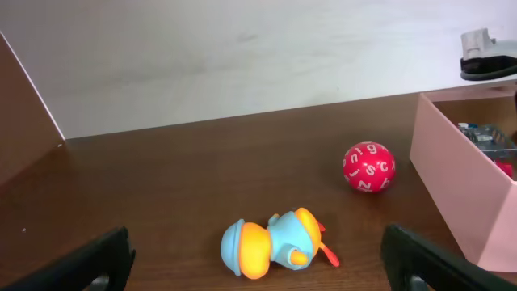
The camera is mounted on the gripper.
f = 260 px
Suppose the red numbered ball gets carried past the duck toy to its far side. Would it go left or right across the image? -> Left
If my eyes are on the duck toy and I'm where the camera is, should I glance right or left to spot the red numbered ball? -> Right
